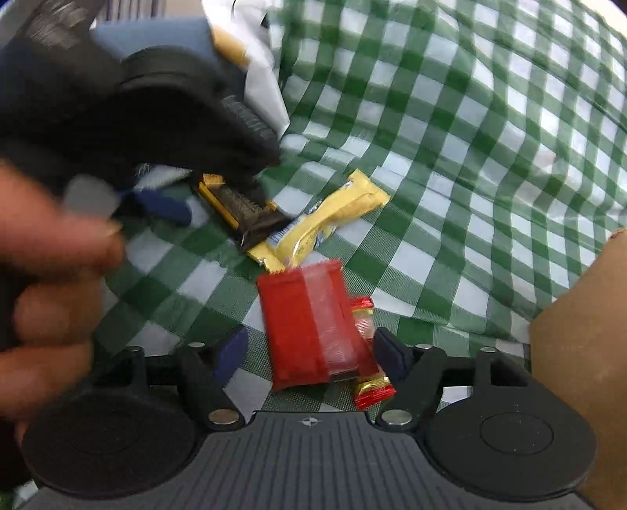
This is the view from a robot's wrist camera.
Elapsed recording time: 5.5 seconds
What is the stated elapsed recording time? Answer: The stated elapsed recording time is 5.5 seconds.
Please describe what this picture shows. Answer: Several small wrapped items in red, yellow and dark packaging lie on a green-and-white checked cloth, with black gripper parts in the foreground and a person's hand at the left.
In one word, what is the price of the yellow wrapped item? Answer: Unknown
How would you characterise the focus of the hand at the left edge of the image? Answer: Somewhat blurred
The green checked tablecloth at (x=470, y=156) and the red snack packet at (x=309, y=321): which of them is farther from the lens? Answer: the green checked tablecloth
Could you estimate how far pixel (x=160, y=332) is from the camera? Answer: ~13.9 cm
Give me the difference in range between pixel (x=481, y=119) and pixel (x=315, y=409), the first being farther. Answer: ~14.4 cm
